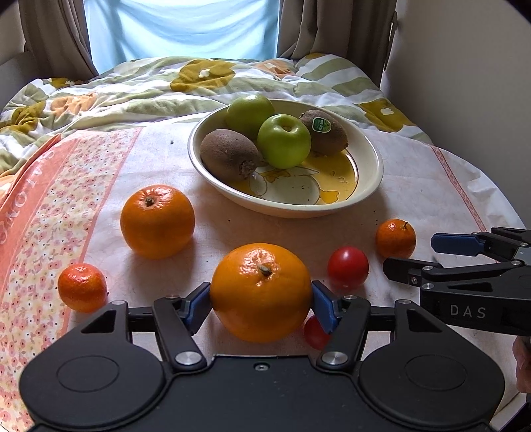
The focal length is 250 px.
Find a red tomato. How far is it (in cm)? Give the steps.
Location: (347, 267)
Edge pixels: (340, 285), (357, 248)
Apparent size = sqrt((357 - 340)^2 + (285 - 248)^2) = 41 px
Actual size: about 2.9 cm
Depth = focal length * actual size / apparent size = 250 * 2.9 / 41 = 17.7 cm
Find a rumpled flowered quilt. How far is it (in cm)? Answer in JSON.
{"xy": [165, 86], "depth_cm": 76.9}
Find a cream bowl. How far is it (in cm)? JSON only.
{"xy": [288, 209], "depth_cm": 17.7}
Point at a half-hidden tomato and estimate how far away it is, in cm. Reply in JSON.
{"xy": [313, 332], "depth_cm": 13.9}
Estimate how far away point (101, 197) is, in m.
0.221
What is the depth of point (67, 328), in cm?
13.8
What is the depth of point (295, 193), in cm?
22.8
